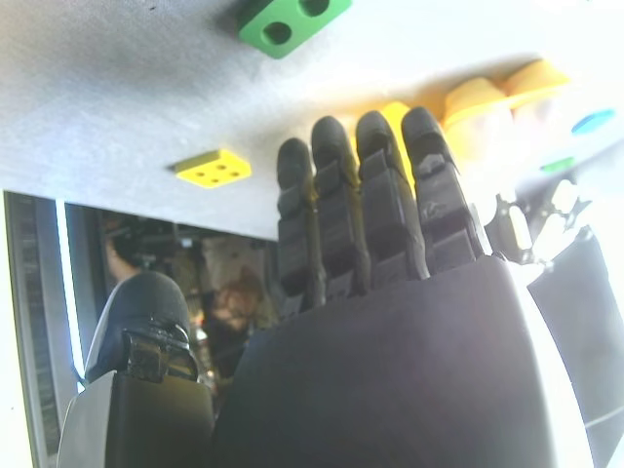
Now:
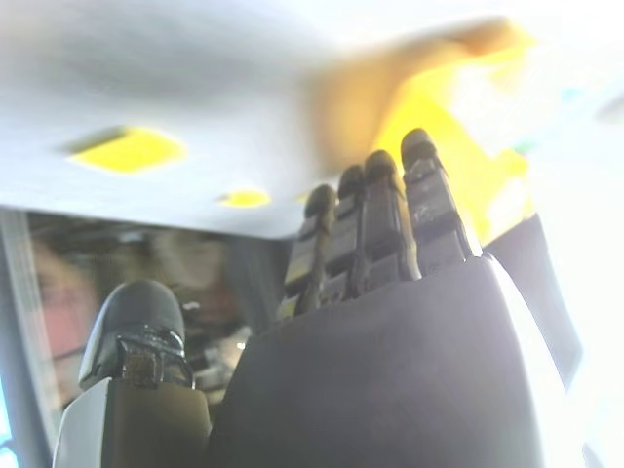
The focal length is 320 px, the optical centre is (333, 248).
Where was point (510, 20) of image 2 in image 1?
[545, 62]
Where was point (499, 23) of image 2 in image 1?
[536, 64]
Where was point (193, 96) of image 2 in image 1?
[269, 128]
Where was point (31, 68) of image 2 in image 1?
[158, 109]
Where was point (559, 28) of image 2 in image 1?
[596, 65]
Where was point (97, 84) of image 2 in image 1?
[201, 120]
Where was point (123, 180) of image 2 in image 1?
[203, 192]
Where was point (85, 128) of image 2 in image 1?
[185, 151]
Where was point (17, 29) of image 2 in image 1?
[156, 84]
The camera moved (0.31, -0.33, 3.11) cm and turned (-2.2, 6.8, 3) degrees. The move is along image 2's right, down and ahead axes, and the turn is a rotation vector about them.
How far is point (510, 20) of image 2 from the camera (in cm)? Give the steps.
Same point in image 1: (545, 62)
Lens distortion: small
With the camera's turn undone = (545, 62) rotated by (2.2, -6.8, -3) degrees = (489, 49)
Shift in y = 49 − 20 = 29 px
Pixels from centre = 49 − 248 = -199 px
Depth = (focal length × move down − pixels from centre × move ahead) ÷ shift = (320 × (-0.33) − (-199) × 3.11) ÷ 29 = (-105.6 − (-618.89)) ÷ 29 = 513.29 ÷ 29 = 17.7 cm
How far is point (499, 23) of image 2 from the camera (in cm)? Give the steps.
Same point in image 1: (536, 64)
Lens distortion: small
With the camera's turn undone = (536, 64) rotated by (2.2, -6.8, -3) degrees = (481, 51)
Shift in y = 51 − 23 = 28 px
Pixels from centre = 51 − 248 = -197 px
Depth = (focal length × move down − pixels from centre × move ahead) ÷ shift = (320 × (-0.33) − (-197) × 3.11) ÷ 28 = (-105.6 − (-612.67)) ÷ 28 = 507.07 ÷ 28 = 18.1 cm
